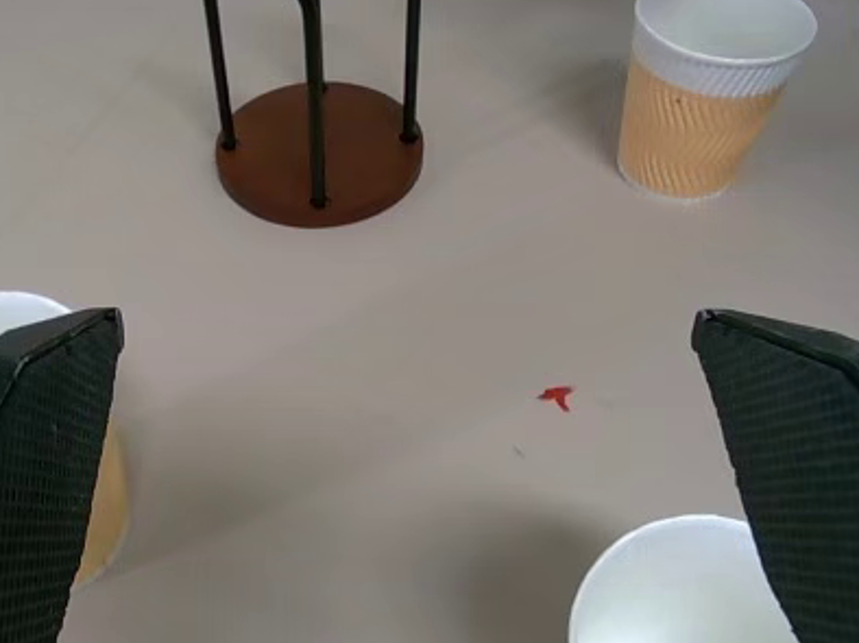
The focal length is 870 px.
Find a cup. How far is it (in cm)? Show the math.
Position in the image: (720, 40)
Opposite edges: (629, 77), (778, 95)
Apparent size = sqrt((778 - 629)^2 + (95 - 77)^2) = 150 px
True size: about 6.0 cm
Distance = focal length * true size / apparent size = 870 * 6.0 / 150 = 34.8 cm
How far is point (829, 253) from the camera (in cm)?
36.9
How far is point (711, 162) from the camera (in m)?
0.380
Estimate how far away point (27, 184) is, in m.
0.434
